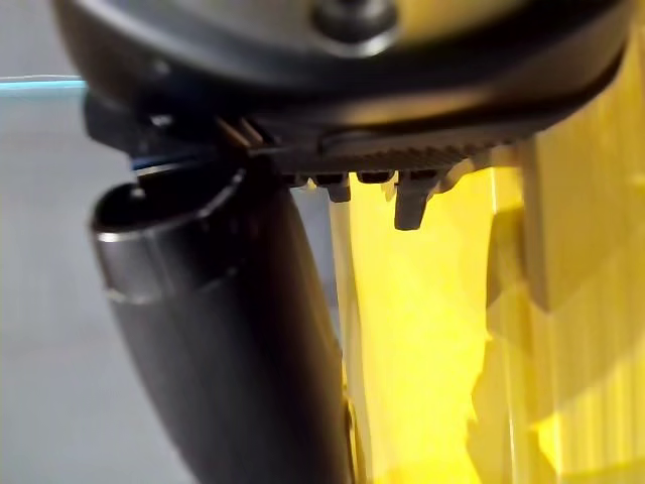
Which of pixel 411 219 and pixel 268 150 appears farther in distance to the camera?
pixel 411 219

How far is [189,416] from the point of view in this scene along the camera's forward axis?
5.1 cm

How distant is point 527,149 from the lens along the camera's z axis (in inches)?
3.62

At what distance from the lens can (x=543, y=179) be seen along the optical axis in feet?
0.295

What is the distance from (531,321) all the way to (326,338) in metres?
0.081

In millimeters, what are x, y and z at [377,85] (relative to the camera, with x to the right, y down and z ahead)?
(7, -23, 42)

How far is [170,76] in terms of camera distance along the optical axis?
40 mm

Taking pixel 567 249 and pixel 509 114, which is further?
pixel 567 249

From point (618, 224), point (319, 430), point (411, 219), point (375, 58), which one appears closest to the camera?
point (375, 58)

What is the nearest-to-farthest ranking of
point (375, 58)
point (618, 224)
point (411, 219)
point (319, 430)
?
point (375, 58) < point (319, 430) < point (618, 224) < point (411, 219)

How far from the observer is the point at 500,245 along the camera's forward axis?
0.391ft

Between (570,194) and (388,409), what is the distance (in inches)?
8.12

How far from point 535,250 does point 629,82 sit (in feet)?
0.219

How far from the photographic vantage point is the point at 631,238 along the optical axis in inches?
4.03

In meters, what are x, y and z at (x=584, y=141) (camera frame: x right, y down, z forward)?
(0.072, -0.031, 0.086)

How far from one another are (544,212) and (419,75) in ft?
0.238

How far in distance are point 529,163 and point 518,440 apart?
0.098m

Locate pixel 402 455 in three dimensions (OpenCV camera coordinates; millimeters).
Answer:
(53, 151, 225)

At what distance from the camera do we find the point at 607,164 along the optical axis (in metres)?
0.085

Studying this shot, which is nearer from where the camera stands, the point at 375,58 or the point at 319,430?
the point at 375,58

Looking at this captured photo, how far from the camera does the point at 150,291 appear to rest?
0.044 meters

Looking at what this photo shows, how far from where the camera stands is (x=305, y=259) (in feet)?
0.197

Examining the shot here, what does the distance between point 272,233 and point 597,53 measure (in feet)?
0.186
